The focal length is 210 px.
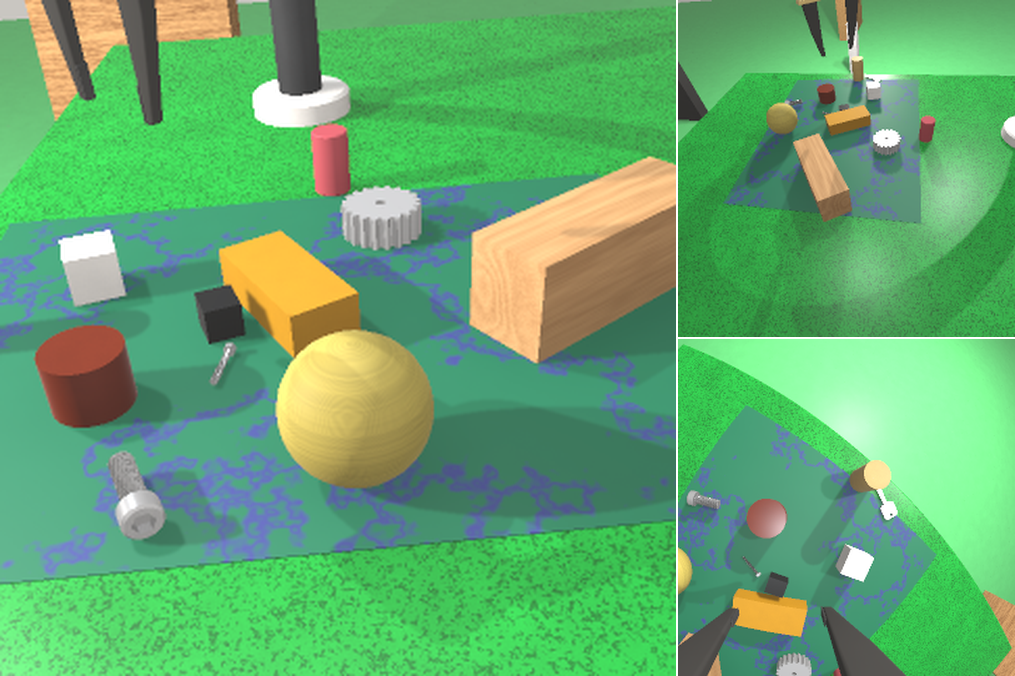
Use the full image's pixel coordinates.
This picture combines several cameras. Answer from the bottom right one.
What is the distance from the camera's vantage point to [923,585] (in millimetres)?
301

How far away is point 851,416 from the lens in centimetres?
104.8

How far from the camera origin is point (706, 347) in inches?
33.10

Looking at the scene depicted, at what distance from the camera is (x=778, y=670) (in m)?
0.23

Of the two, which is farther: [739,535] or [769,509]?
[739,535]

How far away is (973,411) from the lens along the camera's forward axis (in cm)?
126.9

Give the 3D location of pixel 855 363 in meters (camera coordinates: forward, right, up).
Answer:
(1.057, 0.109, 0.835)

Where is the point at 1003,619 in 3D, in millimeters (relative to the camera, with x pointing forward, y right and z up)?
(1025, 1103, -653)

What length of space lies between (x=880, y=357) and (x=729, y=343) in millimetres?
904

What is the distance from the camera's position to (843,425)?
1.04 m

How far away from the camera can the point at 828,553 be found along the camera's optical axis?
26.3 cm

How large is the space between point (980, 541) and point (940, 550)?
1.27m

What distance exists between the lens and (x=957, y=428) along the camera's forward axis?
1.22 meters

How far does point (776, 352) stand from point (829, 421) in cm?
54.3

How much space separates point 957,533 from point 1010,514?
66.6cm
